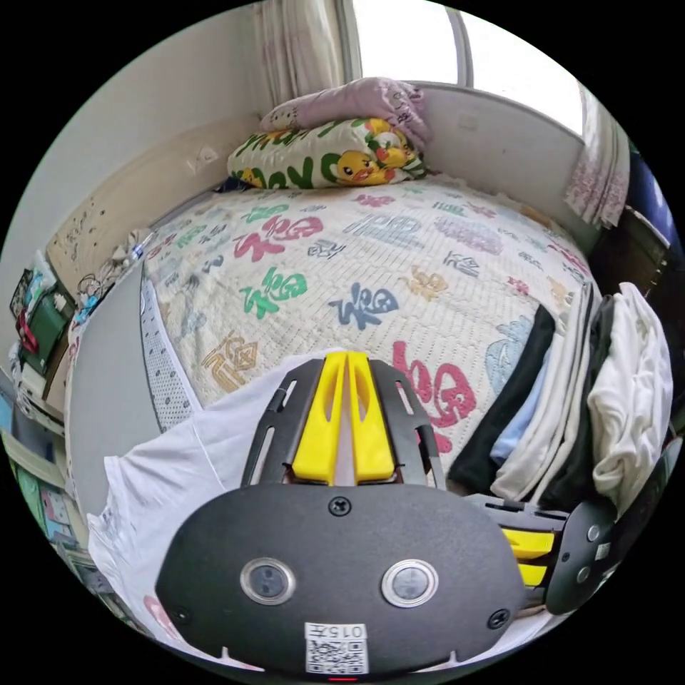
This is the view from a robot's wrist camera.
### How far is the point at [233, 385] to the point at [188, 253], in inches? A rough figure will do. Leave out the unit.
25

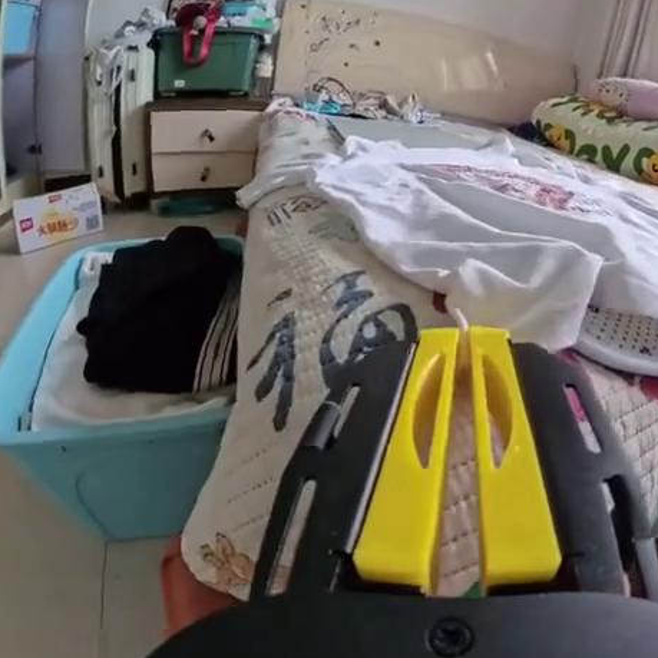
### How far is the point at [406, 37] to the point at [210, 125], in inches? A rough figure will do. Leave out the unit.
58

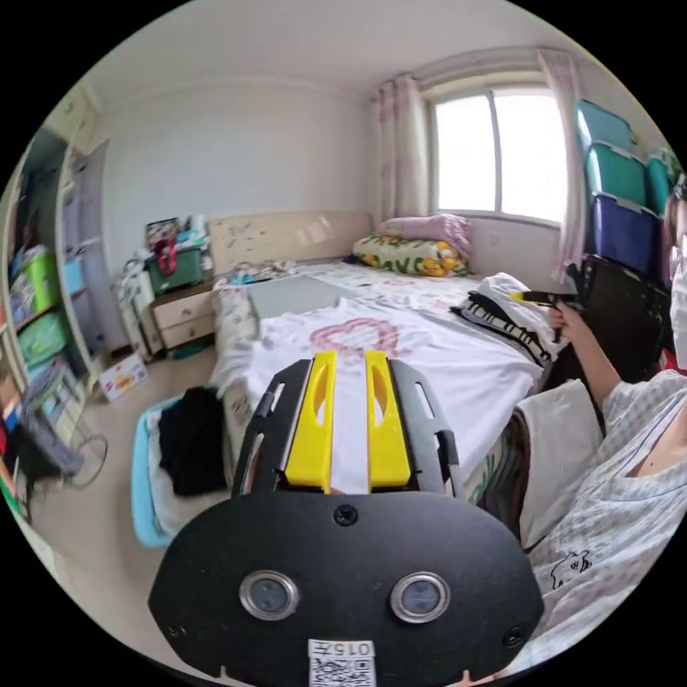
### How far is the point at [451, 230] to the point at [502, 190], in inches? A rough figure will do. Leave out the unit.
37

